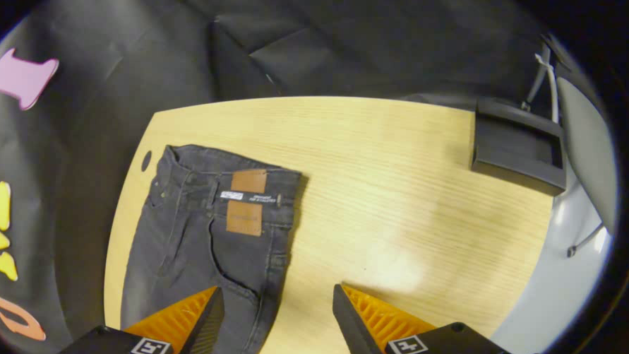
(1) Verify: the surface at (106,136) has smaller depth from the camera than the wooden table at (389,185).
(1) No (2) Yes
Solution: 1
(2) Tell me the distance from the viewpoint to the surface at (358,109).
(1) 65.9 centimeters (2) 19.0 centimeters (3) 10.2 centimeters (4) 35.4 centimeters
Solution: 2
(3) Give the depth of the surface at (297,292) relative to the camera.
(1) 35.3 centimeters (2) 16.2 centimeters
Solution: 2
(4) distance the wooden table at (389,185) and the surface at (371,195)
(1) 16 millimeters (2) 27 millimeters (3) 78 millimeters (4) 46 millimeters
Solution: 1
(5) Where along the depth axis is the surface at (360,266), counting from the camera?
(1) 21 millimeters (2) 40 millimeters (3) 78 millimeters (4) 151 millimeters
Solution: 4
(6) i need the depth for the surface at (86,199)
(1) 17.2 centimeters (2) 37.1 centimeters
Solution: 2
